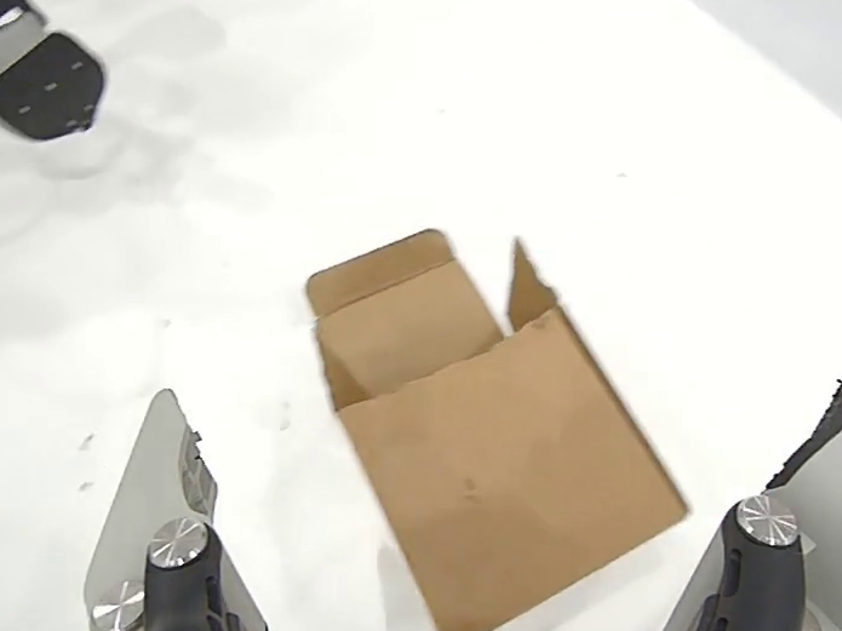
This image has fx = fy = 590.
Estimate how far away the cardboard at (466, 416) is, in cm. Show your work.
Physical size ≈ 8.2 cm
Edge pixels: (368, 473), (585, 348)
Apparent size = √((585 − 368)² + (473 − 348)²) = 250 px
Depth = focal length × physical size ÷ apparent size = 590 × 8.2 ÷ 250 = 19.4 cm
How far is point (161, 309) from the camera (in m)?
0.290
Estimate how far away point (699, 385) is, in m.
0.275
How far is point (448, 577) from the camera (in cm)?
17.2
